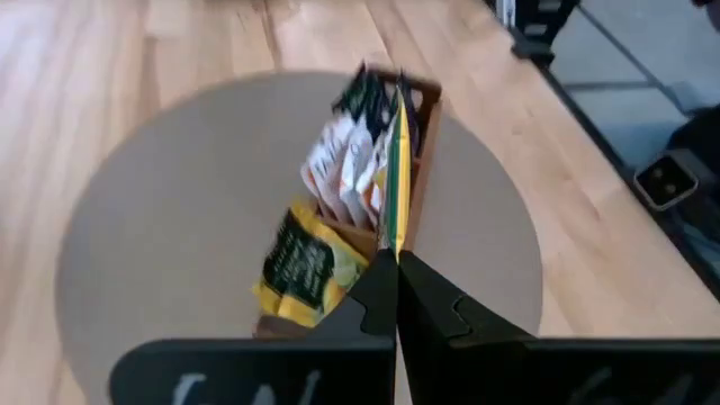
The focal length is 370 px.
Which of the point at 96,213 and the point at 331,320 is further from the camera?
the point at 96,213

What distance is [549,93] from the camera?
17.83 inches

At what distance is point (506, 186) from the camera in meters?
0.356

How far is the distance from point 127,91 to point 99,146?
0.074 metres

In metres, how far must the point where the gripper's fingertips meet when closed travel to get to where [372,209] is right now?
0.128

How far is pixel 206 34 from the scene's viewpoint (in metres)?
0.426

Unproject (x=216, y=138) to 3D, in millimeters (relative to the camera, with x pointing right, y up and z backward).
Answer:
(-137, 62, -339)

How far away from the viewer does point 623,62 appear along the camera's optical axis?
191.0cm

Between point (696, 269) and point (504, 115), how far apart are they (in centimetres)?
23.3

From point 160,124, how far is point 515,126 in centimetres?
36.9

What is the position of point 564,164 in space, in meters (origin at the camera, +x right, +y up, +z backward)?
(0.214, 0.044, -0.385)

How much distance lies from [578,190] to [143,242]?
1.307 ft

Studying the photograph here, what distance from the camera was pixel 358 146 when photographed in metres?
0.258

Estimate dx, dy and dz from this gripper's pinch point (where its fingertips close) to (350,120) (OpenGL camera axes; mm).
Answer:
(-19, 82, -161)

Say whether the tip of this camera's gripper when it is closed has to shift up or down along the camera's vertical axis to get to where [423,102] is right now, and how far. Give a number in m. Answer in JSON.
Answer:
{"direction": "up", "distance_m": 0.114}

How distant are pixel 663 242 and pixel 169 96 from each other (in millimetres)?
503

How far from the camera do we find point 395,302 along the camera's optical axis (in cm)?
7.3

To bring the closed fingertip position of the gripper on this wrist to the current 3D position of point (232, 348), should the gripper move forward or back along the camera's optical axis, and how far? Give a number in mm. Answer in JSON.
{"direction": "back", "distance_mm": 76}

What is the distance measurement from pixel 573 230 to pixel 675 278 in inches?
3.75

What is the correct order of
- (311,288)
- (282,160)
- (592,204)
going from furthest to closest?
(592,204) → (282,160) → (311,288)

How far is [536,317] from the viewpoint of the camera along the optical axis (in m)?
0.284

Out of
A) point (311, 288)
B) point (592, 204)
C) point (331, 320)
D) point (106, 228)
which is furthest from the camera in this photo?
point (592, 204)

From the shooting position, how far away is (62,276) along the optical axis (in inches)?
9.91

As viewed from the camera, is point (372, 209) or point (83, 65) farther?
point (83, 65)

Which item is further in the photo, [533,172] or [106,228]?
[533,172]

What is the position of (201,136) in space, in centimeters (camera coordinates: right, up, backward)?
(-15.0, 6.5, -33.8)

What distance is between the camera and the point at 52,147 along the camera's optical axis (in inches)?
12.20
